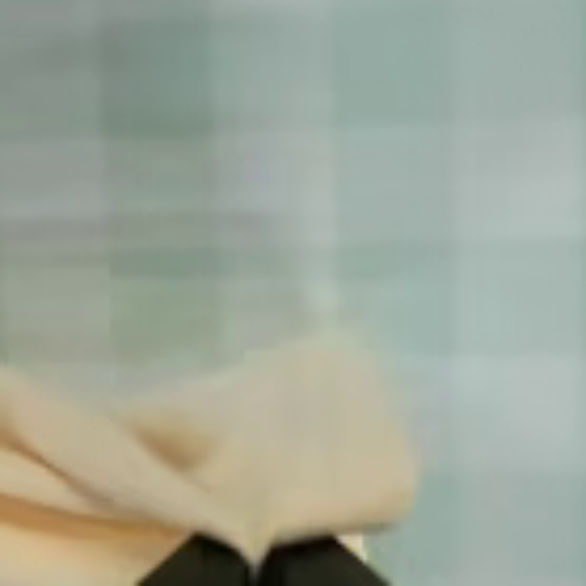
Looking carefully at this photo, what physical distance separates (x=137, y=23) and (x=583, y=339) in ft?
0.613

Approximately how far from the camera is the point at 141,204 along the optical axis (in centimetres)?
34.0

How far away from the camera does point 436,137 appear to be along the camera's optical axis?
331 mm

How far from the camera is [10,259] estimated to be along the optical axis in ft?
1.131

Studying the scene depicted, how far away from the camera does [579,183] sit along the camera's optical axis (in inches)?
12.86

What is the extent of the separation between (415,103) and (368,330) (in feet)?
0.258

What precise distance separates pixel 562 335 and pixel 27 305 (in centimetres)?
18.7

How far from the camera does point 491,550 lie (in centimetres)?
33.4

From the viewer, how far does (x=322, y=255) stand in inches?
13.20

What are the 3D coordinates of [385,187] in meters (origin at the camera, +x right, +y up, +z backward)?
(0.031, 0.036, -0.333)

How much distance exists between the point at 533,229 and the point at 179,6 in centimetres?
14.3

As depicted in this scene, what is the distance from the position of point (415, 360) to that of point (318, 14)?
12.2cm

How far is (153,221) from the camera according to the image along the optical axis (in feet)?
1.114

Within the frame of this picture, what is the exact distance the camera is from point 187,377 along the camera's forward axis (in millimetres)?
343

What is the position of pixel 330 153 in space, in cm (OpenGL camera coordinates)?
(1.3, 4.8, -33.4)

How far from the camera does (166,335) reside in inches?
13.42

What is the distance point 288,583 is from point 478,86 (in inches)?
8.61

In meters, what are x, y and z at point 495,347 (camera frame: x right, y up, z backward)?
(0.069, -0.019, -0.331)
